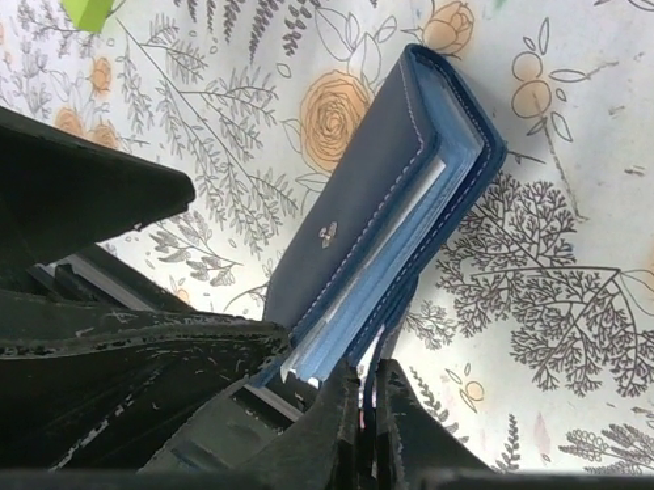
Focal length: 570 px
(1) Depth estimate for the card holder, please.
Solution: 13.8cm
(2) real length of the card holder?
Solution: 10.5cm
